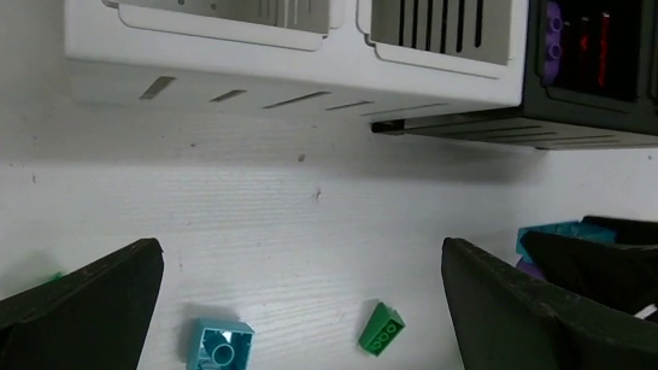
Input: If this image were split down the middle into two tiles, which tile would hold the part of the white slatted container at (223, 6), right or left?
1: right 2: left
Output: 2
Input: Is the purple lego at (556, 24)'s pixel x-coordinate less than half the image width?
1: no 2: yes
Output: 1
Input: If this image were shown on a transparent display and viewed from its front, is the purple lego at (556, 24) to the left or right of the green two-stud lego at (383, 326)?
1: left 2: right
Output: 2
